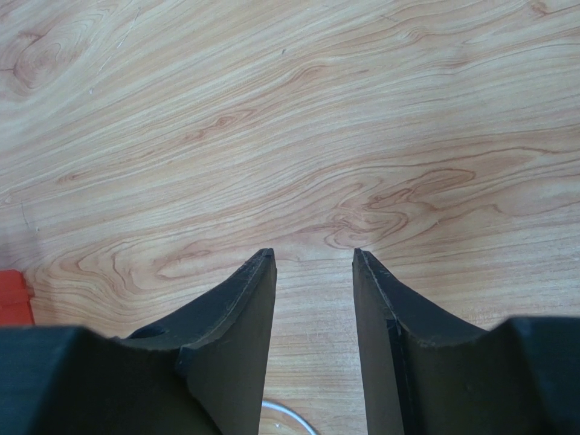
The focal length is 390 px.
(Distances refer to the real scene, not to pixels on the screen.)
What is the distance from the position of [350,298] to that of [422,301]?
117 millimetres

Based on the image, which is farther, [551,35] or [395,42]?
[395,42]

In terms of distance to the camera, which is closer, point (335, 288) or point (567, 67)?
point (567, 67)

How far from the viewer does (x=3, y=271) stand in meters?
0.331

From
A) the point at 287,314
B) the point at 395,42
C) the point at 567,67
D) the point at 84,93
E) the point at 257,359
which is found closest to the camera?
the point at 257,359

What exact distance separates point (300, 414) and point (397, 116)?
6.76 inches

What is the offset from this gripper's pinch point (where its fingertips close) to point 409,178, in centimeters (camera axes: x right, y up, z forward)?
(5.1, 3.6, 4.2)

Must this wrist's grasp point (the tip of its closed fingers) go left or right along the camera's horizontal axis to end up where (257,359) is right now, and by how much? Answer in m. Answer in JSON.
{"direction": "left", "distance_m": 0.018}

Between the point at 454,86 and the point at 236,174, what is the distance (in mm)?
131

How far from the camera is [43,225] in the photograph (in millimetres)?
329

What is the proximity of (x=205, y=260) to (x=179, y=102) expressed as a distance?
105 millimetres

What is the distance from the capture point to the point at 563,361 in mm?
31

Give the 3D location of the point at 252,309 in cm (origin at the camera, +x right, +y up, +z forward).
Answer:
(-0.9, -2.4, 10.0)

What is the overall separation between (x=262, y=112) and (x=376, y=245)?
10.3cm

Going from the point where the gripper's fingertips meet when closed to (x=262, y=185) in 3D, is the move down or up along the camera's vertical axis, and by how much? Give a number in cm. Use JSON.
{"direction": "up", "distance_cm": 3.5}

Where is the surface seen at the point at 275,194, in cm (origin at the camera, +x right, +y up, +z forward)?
(-0.8, 1.3, 22.7)

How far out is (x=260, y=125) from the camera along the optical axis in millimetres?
232

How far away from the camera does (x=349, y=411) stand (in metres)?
0.207

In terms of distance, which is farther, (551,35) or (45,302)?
(45,302)

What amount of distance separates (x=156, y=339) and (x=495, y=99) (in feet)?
0.573

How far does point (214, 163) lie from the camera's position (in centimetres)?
24.8

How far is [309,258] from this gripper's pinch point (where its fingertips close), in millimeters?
69

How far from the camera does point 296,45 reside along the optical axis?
0.220 meters

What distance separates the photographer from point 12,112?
1.143ft

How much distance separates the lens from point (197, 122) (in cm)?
25.4

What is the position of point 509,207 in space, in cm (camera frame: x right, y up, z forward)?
(10.0, 0.5, 17.0)

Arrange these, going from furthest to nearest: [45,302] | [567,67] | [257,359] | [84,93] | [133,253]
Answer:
[45,302] > [84,93] > [133,253] > [567,67] > [257,359]
